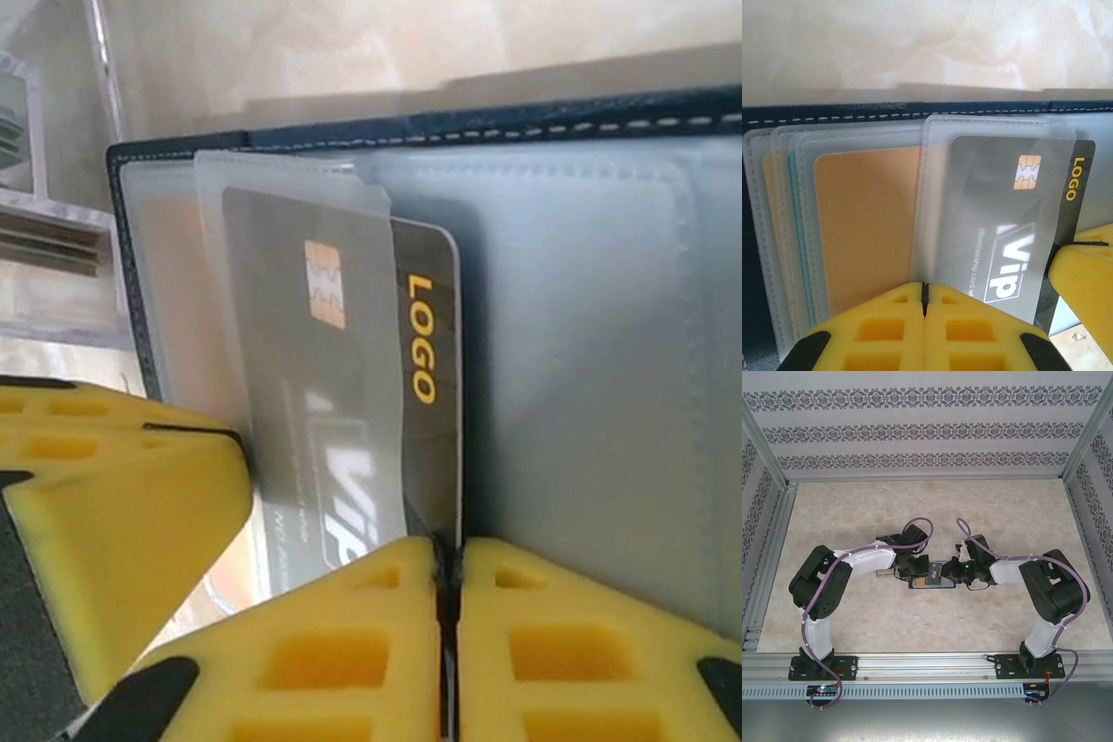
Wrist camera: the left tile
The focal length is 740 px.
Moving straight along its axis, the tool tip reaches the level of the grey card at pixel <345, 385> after 1.7 centimeters.
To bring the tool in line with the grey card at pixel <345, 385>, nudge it left.
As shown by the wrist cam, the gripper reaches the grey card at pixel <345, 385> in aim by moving up.
